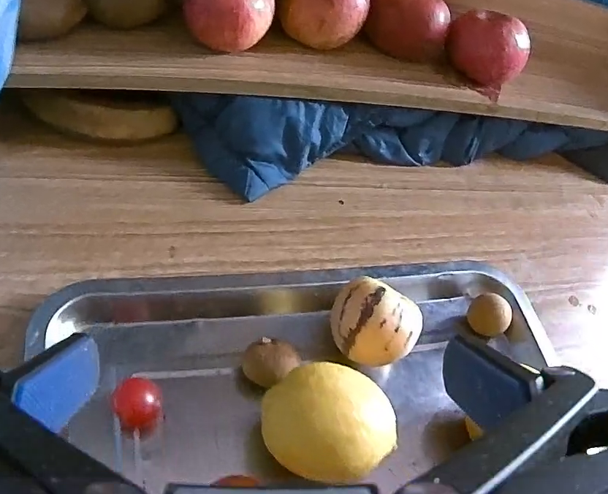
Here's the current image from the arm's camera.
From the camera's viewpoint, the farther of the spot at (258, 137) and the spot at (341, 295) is the spot at (258, 137).
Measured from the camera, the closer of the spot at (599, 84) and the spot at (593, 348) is the spot at (593, 348).
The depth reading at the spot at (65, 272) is 30.1 centimeters.
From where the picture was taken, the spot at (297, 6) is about 35.7 centimeters away.
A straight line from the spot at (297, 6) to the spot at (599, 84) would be 33.7 centimeters long.
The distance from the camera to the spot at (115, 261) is 31.6 centimeters.
